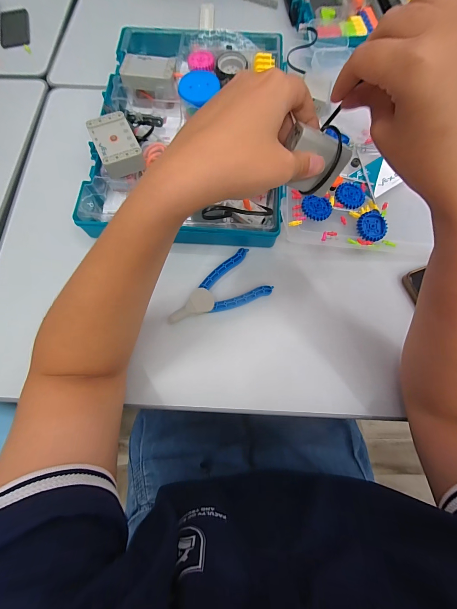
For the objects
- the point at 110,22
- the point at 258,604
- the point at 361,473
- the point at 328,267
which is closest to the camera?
the point at 258,604

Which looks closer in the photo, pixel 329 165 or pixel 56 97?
pixel 329 165

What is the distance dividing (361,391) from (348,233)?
0.655ft

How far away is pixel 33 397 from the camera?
0.722 feet

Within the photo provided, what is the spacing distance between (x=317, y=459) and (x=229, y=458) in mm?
135

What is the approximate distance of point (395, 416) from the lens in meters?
0.289

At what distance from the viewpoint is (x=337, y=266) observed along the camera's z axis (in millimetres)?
348

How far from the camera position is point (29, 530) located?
142 millimetres

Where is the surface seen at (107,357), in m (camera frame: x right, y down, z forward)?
(-0.115, 0.050, 0.243)

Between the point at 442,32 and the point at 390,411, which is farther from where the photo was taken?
the point at 390,411

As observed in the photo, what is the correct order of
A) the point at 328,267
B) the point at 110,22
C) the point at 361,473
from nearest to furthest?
the point at 328,267 < the point at 361,473 < the point at 110,22

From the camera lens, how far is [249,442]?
443 millimetres

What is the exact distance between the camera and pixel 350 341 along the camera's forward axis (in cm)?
32.3

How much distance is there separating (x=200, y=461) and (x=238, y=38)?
64.7cm

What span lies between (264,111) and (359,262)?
0.258 metres

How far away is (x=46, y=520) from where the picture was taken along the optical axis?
147mm

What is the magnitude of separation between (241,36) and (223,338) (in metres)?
0.461

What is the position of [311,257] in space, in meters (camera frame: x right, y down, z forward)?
(0.113, -0.064, 0.352)

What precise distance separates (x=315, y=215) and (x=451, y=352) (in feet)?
0.693

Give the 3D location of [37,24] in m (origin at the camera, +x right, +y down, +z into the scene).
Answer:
(-0.351, -0.515, 0.471)

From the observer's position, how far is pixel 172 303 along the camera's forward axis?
0.334 metres

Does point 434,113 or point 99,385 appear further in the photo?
point 99,385

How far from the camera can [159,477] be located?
1.300ft
